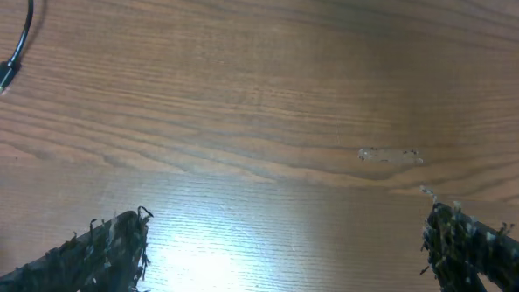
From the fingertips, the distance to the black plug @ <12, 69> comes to 16.0 in.
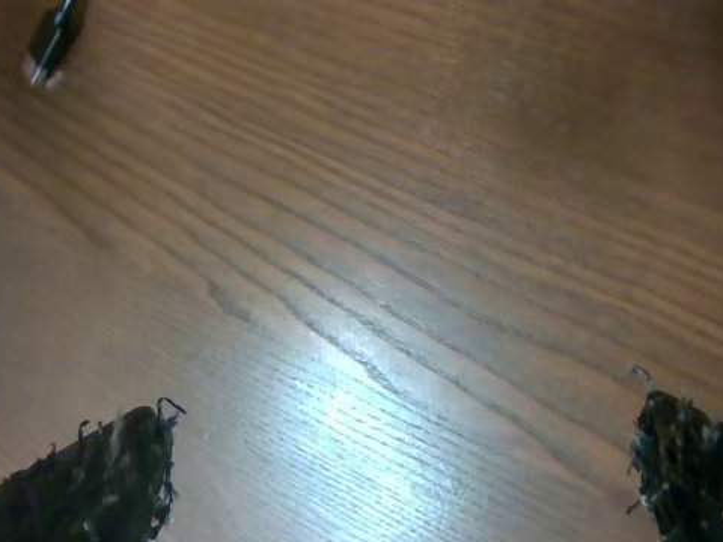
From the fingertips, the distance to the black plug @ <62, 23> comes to 10.6 in.
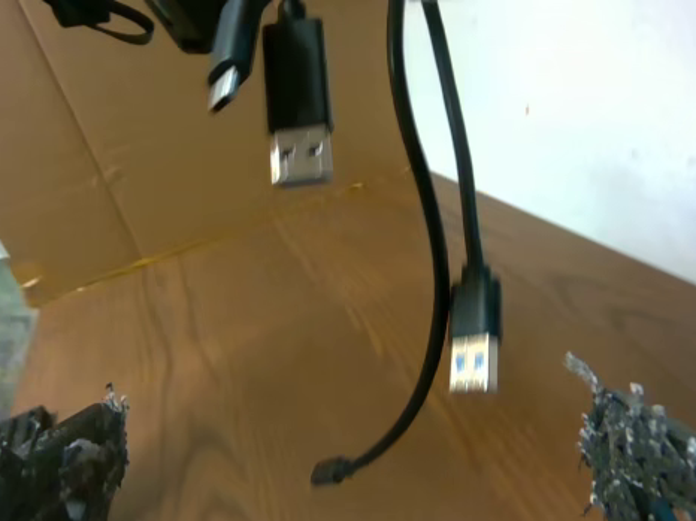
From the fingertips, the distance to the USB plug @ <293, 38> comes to 3.4 in.
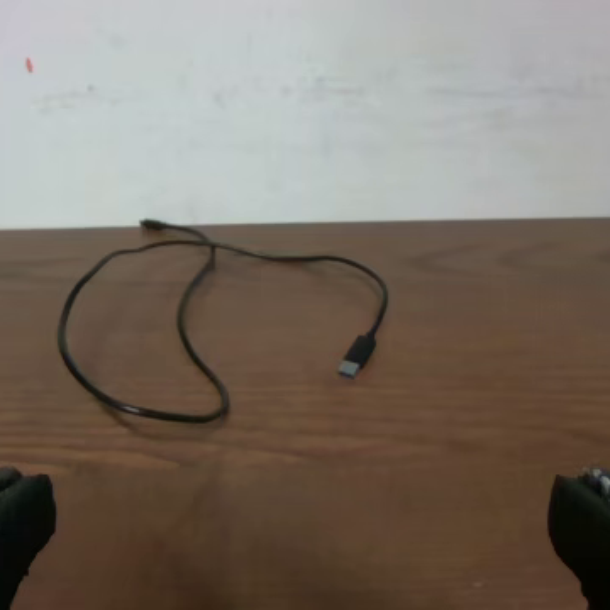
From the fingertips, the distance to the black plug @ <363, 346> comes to 12.5 in.
